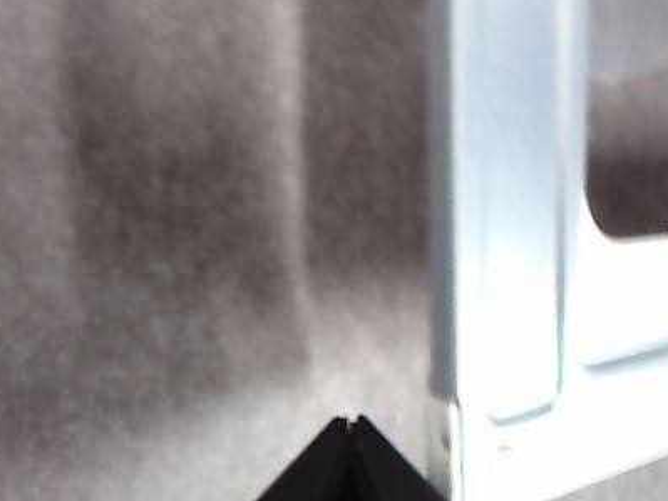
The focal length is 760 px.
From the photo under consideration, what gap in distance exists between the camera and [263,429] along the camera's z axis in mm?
147

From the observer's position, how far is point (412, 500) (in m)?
0.096

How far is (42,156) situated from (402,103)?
74 millimetres

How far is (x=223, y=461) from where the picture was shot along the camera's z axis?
14.2cm

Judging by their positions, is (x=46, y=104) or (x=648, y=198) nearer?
(x=46, y=104)

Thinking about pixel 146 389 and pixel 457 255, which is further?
pixel 146 389

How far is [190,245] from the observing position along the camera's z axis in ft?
0.446

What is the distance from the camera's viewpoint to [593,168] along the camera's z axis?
0.198 meters

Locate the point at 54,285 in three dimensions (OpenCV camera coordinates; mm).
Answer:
(-45, 6, 123)

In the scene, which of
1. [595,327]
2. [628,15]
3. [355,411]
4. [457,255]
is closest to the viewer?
[457,255]

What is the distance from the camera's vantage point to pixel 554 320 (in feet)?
0.401

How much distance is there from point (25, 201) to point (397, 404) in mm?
88

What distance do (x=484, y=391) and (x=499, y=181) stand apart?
0.103ft

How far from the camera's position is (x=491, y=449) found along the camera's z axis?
0.115 m

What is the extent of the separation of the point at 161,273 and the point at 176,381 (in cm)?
2.0

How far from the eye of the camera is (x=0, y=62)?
117 mm

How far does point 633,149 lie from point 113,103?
142 millimetres

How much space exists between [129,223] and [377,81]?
6.0 cm

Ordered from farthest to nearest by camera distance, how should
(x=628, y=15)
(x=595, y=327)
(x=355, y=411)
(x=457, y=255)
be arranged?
(x=628, y=15)
(x=355, y=411)
(x=595, y=327)
(x=457, y=255)

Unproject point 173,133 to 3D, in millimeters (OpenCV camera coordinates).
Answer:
(-28, -20, 133)

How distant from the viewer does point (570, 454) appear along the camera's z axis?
127 mm

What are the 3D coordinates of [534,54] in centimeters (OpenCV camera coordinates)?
(3.0, -3.0, 11.6)
